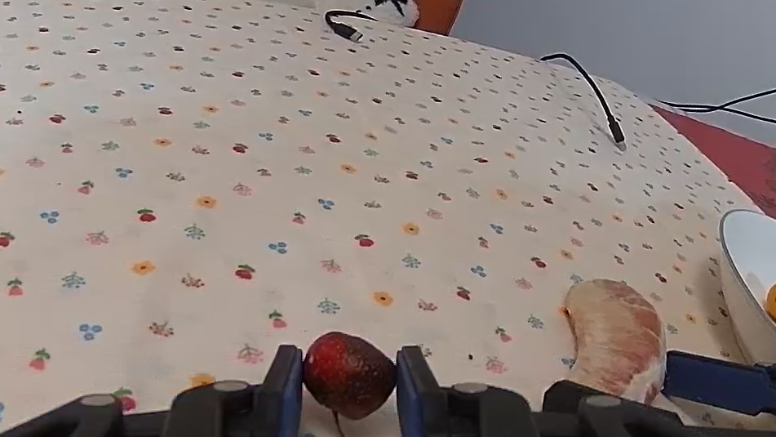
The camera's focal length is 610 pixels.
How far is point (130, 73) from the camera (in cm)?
31.7
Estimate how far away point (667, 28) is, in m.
1.116
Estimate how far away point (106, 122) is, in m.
0.269
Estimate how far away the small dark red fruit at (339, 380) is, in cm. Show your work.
True size ~ 2.3 cm
Edge pixels: (306, 353), (377, 410)
Apparent size = sqrt((377 - 306)**2 + (410 - 353)**2) = 91 px
Distance = focal length * true size / apparent size = 610 * 2.3 / 91 = 15.4 cm
